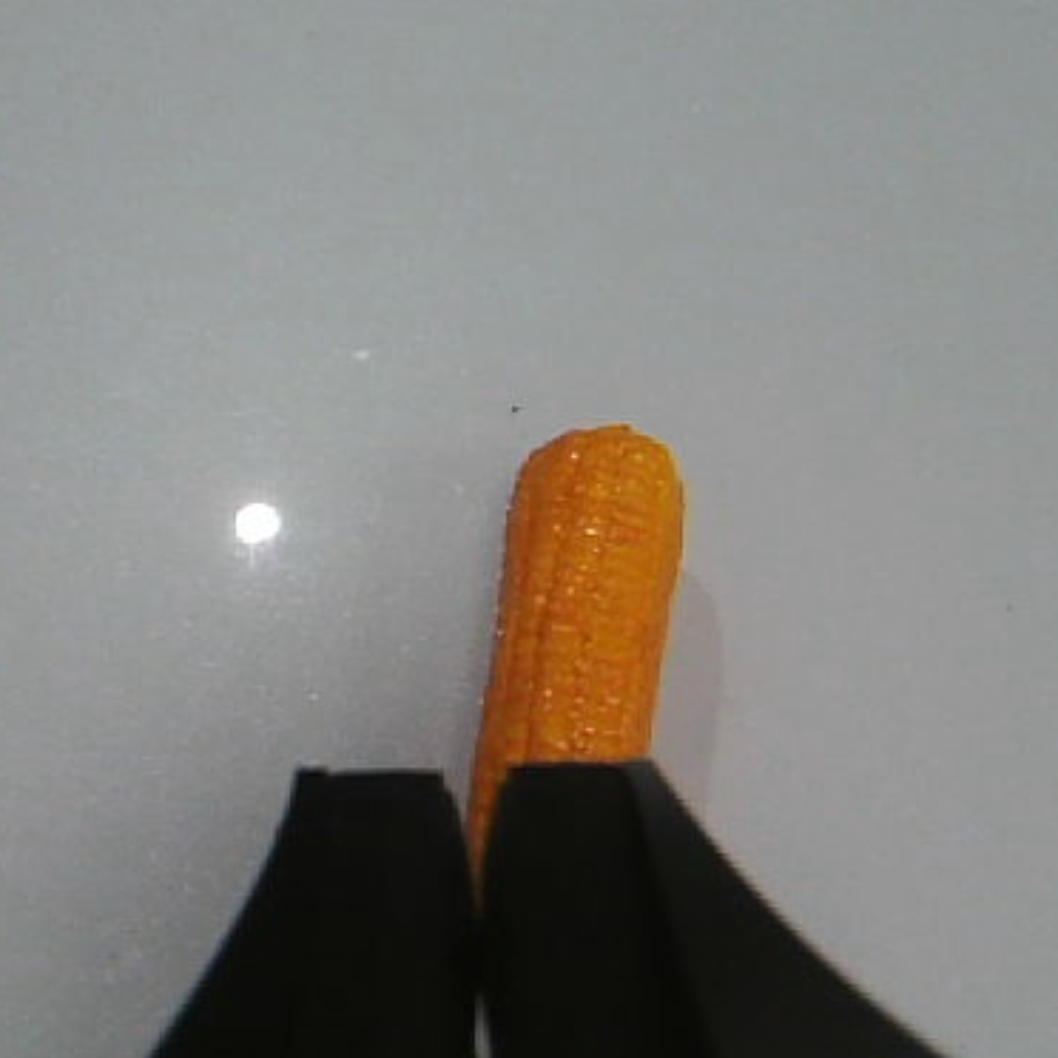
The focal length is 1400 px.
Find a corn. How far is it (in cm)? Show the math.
Position in the image: (592, 598)
Opposite edges: (495, 644), (661, 667)
Size in the image = sqrt((661 - 495)^2 + (667 - 644)^2) = 168 px
Actual size ≈ 3.9 cm
Distance = focal length * actual size / size in the image = 1400 * 3.9 / 168 = 32.5 cm
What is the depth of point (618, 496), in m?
0.336
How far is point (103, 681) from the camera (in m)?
0.367
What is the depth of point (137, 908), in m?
0.335
